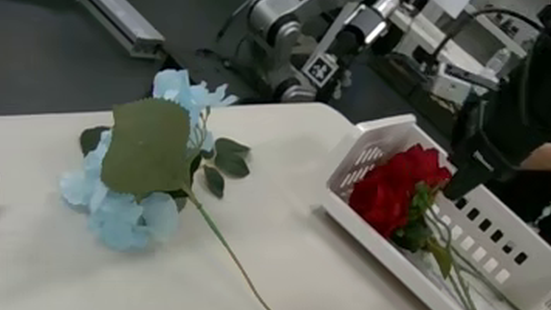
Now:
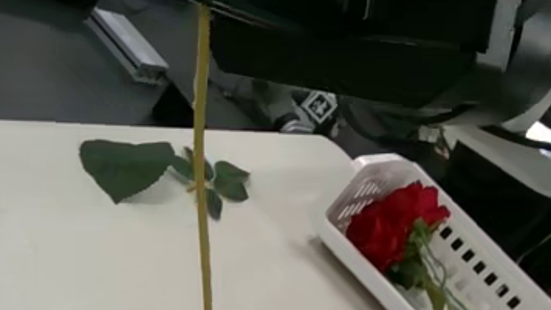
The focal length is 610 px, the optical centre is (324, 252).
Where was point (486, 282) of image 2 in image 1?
[493, 240]
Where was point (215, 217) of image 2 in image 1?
[218, 196]
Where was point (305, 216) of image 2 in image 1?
[308, 186]
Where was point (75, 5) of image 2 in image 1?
out of view
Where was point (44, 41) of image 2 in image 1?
[38, 22]
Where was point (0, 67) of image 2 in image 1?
out of view
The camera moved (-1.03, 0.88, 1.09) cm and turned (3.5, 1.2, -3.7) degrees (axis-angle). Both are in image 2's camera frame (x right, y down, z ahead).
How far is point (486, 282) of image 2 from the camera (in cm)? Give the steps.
In image 1: (493, 240)
Lens distortion: small
With the camera's turn undone = (493, 240) rotated by (-3.5, -1.2, 3.7) degrees = (479, 288)
Parallax in x = 479 - 486 = -7 px, too small to triangulate
Depth ~ 94.9 cm
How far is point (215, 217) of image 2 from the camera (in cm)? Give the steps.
In image 1: (218, 196)
Lens distortion: small
With the camera's turn undone = (218, 196) rotated by (-3.5, -1.2, 3.7) degrees = (208, 226)
Parallax in y = 226 - 217 = 9 px, too small to triangulate
Depth ~ 66.4 cm
